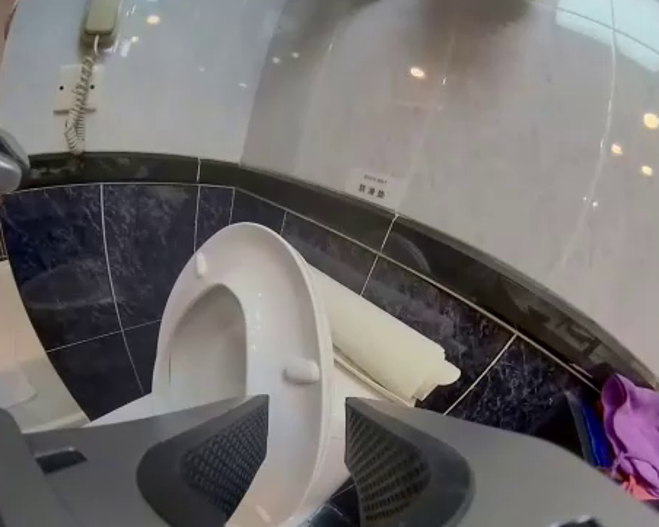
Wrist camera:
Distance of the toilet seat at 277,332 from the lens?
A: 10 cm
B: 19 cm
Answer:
B
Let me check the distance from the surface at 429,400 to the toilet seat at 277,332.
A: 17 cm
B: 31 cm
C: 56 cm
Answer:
B
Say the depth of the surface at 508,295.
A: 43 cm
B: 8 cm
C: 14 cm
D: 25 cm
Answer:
D
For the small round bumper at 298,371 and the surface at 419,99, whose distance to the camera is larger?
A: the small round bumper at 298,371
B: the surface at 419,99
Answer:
B
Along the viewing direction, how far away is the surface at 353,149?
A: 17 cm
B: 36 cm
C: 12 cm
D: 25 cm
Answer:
B
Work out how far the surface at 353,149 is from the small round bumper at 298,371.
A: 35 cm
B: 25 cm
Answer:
A
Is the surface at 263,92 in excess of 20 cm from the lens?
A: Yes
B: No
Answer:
A
